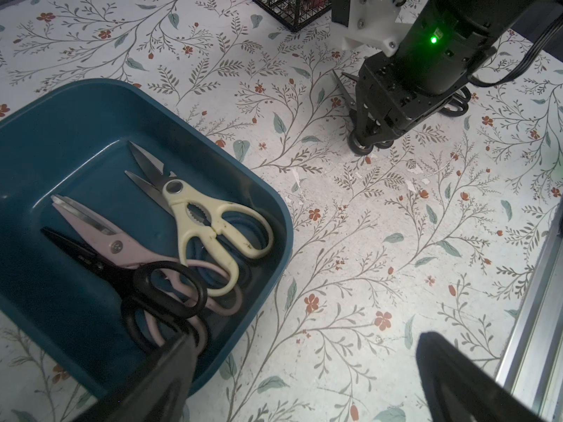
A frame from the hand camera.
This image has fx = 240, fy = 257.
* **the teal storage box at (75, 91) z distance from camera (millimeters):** 226
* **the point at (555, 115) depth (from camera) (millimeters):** 343
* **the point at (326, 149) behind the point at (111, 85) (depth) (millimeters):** 69
